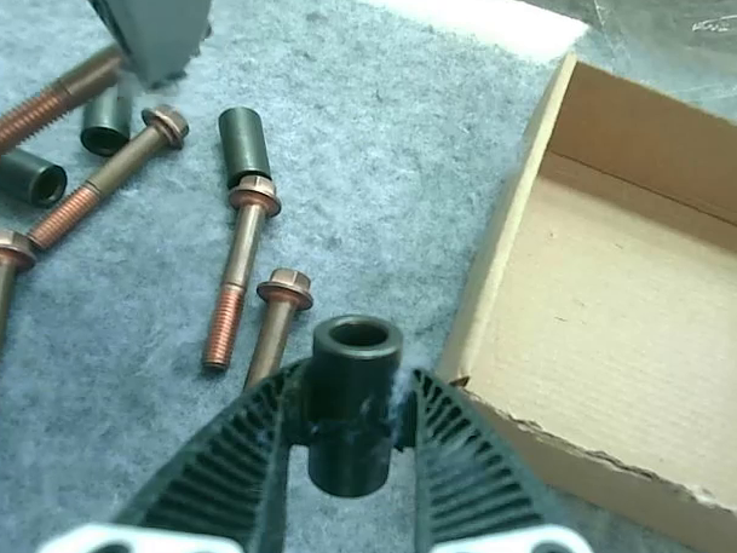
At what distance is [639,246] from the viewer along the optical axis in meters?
0.238

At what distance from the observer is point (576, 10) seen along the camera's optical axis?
0.324m

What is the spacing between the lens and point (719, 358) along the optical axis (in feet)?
0.706

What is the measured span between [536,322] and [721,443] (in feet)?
0.258

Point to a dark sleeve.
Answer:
[356,397]

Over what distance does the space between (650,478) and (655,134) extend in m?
0.153

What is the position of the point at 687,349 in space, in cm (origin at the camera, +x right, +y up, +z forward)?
(12.8, -2.9, 21.6)

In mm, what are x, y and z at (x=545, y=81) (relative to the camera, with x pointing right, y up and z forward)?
(94, 104, 288)

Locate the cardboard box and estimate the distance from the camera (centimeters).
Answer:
(661,318), 22.1 centimeters

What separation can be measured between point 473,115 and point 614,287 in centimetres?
10.6

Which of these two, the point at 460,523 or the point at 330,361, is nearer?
the point at 460,523

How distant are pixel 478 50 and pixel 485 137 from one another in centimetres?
6.4

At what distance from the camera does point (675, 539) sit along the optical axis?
0.177m

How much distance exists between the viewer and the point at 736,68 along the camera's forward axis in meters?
0.302

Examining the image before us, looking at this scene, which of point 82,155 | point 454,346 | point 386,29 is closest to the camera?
point 454,346

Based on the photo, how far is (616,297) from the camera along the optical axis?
223 millimetres

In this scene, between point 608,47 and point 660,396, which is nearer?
point 660,396

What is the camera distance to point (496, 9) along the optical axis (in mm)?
313

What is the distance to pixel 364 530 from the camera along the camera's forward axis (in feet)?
0.557
